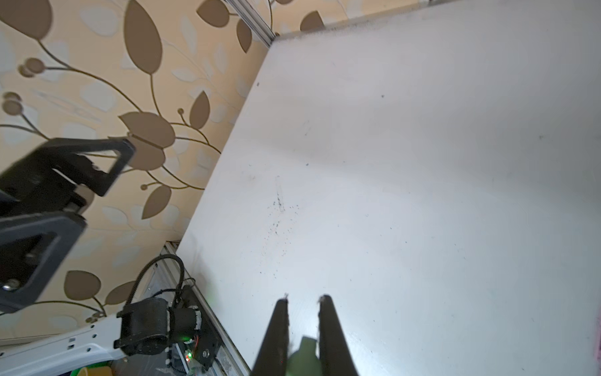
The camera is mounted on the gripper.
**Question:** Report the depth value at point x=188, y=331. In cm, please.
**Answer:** 48.2

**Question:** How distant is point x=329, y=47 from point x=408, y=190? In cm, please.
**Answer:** 40.2

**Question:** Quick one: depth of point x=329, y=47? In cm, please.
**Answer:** 54.9

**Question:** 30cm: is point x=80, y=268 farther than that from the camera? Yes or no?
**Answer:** yes

